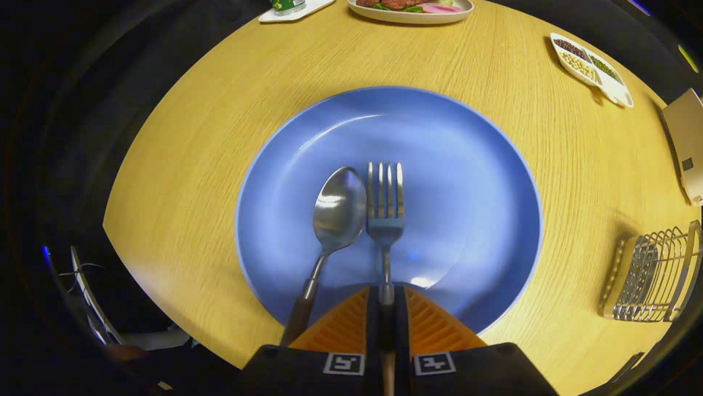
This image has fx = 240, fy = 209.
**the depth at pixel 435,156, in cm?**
17.2 cm

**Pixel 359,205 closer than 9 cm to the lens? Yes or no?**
No

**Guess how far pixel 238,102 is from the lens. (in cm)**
24.7 cm

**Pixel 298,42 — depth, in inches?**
10.7 in

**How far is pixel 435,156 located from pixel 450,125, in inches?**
1.3 in

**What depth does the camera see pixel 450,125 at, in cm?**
17.1 cm

